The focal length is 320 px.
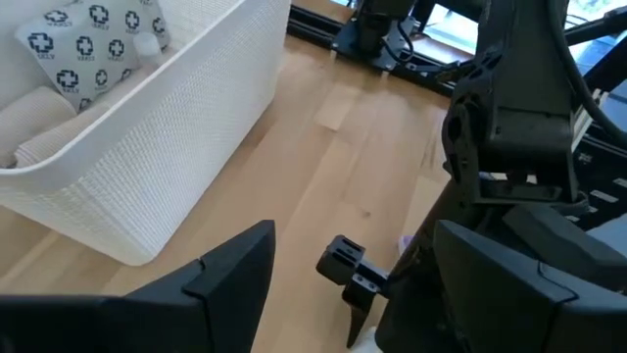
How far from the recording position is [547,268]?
6.9 centimetres

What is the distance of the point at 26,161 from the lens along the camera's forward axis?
0.348 m

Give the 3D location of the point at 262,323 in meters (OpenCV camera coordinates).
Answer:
(-0.057, 0.151, 0.333)

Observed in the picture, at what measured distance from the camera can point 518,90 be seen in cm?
20.1

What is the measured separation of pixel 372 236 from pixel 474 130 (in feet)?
0.763

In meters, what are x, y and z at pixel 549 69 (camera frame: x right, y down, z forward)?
(0.150, -0.071, 0.202)

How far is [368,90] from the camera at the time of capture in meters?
0.576

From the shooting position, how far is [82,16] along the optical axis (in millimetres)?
398

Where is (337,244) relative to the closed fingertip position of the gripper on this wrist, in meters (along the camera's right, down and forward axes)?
(0.009, 0.041, 0.185)

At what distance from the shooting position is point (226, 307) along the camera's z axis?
6.6 centimetres

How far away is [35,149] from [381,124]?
1.527 ft

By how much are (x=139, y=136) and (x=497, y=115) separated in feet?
0.809

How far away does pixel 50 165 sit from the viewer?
0.171m

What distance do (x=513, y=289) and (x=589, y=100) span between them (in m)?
0.212

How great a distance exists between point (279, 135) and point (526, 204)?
0.352 meters

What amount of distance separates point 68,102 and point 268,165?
0.277 meters

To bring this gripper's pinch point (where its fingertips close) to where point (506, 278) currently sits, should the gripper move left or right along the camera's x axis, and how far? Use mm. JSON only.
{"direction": "right", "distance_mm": 30}

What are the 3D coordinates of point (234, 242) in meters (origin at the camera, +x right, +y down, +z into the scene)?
(-0.022, 0.017, 0.084)

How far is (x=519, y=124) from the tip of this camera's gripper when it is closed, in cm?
16.0

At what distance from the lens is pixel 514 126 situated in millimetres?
200

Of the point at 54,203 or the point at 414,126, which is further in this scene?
the point at 414,126

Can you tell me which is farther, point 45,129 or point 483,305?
point 45,129

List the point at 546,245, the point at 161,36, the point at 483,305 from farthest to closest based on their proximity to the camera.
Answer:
the point at 161,36 → the point at 546,245 → the point at 483,305

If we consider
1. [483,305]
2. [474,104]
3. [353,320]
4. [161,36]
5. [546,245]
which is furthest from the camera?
[161,36]

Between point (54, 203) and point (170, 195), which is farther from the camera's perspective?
point (170, 195)

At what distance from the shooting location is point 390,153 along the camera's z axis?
1.642 ft

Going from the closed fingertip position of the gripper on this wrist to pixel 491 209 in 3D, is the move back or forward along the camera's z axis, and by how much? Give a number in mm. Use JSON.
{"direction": "forward", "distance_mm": 93}
